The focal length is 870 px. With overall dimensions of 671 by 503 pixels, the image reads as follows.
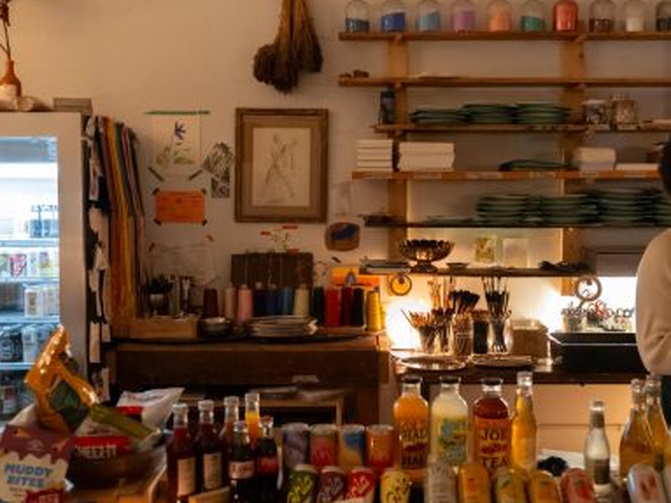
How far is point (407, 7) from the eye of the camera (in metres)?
4.26

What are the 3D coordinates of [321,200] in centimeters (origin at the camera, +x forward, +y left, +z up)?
(430, 7, 25)

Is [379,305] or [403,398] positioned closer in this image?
[403,398]

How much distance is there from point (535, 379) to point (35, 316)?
7.08 ft

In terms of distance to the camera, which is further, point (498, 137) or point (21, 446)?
point (498, 137)

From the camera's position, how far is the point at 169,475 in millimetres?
1762

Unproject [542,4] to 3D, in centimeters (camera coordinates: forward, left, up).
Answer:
(415, -99, 118)

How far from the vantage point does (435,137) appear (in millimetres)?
4265

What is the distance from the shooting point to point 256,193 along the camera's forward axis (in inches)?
171

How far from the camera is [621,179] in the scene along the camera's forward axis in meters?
4.15

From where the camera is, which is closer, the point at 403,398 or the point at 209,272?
the point at 403,398

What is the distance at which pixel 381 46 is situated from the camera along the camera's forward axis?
4264mm

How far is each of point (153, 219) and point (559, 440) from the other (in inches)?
89.4

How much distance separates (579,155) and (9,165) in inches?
101

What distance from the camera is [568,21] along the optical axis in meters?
4.05

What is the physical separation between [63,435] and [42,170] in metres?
2.51

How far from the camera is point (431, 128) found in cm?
399

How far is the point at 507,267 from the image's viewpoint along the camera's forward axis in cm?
412

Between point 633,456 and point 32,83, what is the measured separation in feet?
11.6

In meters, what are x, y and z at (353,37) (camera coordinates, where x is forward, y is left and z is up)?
(4.13, -0.08, 1.01)

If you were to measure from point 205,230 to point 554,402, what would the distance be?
6.26 feet
